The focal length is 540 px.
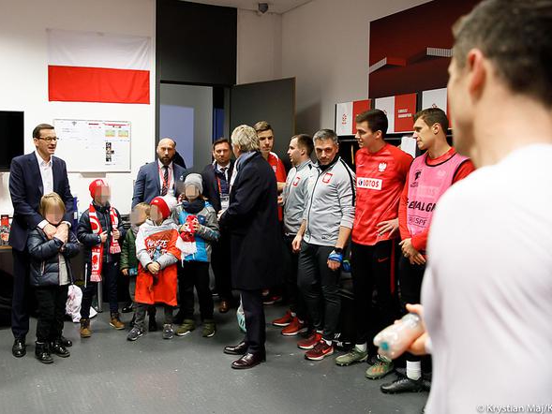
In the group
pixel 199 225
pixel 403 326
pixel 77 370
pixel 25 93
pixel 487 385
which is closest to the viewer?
pixel 487 385

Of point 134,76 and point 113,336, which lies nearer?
point 113,336

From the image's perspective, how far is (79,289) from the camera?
15.2ft

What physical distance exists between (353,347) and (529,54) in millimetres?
3358

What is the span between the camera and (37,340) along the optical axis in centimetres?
362

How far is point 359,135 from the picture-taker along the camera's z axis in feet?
11.5

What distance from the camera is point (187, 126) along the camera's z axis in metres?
7.43

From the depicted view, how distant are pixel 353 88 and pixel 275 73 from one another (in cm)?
165

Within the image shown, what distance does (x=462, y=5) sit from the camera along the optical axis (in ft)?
13.5

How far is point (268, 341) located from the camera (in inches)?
162

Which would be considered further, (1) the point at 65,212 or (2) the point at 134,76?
(2) the point at 134,76

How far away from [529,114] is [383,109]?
4083 millimetres

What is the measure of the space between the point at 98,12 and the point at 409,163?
3.88 meters

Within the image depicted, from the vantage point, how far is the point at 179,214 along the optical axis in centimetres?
423

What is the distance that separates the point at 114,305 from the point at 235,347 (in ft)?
3.91

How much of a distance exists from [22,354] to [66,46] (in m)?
3.25

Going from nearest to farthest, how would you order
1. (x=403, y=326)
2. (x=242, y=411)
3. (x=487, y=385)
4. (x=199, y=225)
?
(x=487, y=385) < (x=403, y=326) < (x=242, y=411) < (x=199, y=225)

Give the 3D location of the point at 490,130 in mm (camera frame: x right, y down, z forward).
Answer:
(272, -97, 688)

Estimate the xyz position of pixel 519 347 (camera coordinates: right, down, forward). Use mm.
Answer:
(269, 156, 601)

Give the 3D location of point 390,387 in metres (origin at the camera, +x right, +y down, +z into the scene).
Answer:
(0.67, 1.06, 3.18)

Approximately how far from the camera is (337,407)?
2972 mm

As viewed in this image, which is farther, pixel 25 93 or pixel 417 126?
pixel 25 93

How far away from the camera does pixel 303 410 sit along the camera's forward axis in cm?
292
